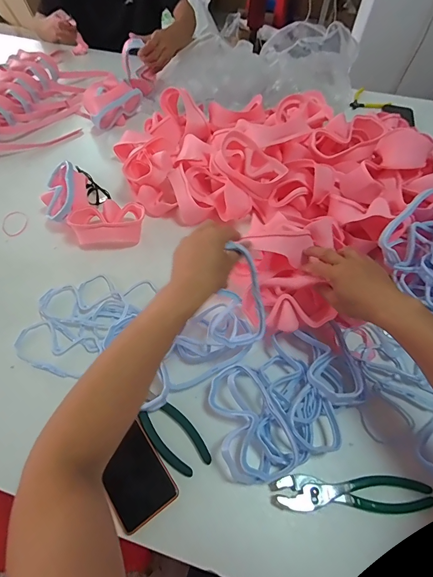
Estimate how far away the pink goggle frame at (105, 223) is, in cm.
65.7
